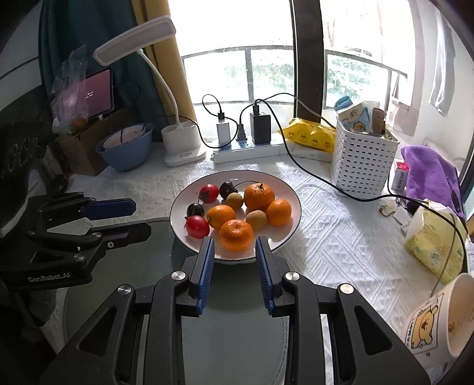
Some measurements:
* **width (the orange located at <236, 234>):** 4 cm.
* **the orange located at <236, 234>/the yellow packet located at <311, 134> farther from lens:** The yellow packet.
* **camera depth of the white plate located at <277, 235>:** 22 cm.
